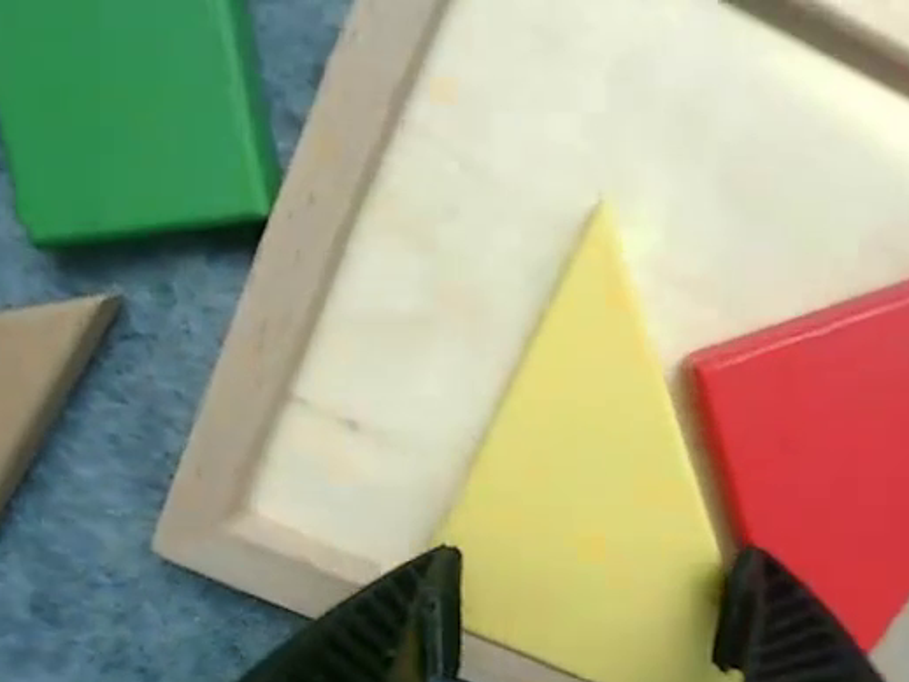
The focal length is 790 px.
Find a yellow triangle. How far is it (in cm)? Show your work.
Location: (590, 507)
Edge pixels: (453, 543), (691, 465)
Size in the image = √((691 - 453)² + (543 - 465)²) = 250 px
True size ≈ 3.9 cm
Depth = focal length × true size / size in the image = 790 × 3.9 / 250 = 12.3 cm
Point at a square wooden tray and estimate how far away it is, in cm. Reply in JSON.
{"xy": [292, 281], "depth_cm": 11.0}
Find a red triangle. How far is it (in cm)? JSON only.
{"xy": [881, 456], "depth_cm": 11.5}
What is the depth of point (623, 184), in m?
0.111
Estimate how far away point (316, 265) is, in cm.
11.0
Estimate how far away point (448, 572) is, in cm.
11.4
